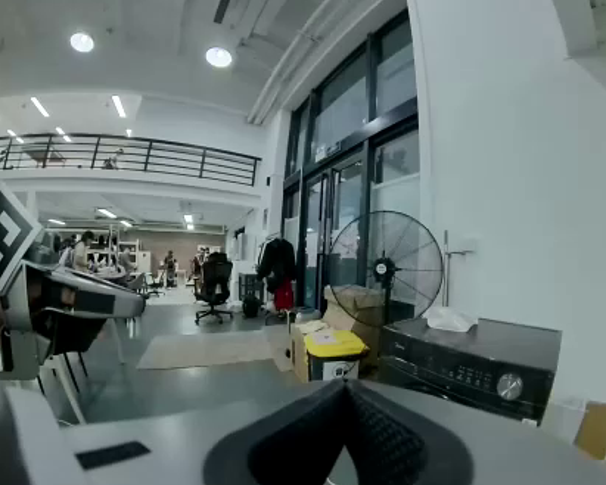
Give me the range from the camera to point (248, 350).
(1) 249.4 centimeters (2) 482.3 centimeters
(1) 249.4 centimeters

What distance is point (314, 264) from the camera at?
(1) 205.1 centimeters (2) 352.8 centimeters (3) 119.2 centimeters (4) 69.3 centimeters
(2) 352.8 centimeters

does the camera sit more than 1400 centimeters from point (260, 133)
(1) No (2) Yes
(1) No

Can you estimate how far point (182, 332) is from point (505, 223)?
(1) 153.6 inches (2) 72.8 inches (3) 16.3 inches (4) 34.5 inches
(1) 153.6 inches

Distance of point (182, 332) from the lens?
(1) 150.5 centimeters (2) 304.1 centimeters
(2) 304.1 centimeters

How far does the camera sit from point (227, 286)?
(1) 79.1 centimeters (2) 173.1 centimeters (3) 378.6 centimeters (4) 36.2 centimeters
(3) 378.6 centimeters

